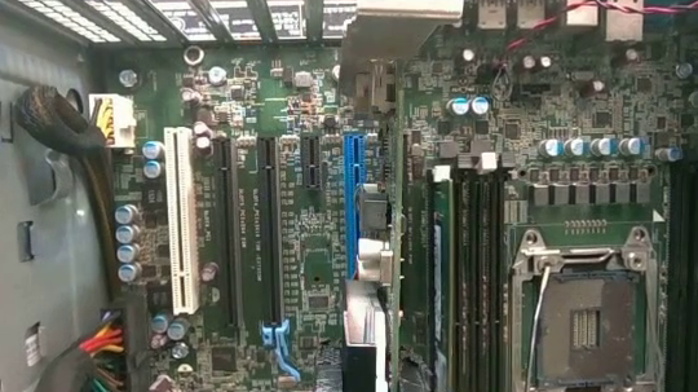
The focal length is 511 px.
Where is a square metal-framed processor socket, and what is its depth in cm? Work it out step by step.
Pixel: (583, 329)
Opposite edges: (511, 316), (655, 316)
Apparent size = 655 - 511 = 144 px
Actual size ≈ 7.6 cm
Distance from the camera = focal length · actual size / apparent size = 511 · 7.6 / 144 = 27.0 cm
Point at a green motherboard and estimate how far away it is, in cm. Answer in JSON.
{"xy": [305, 293], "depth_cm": 25.2}
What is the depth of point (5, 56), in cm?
17.5
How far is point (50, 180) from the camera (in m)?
0.199
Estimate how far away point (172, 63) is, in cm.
24.1
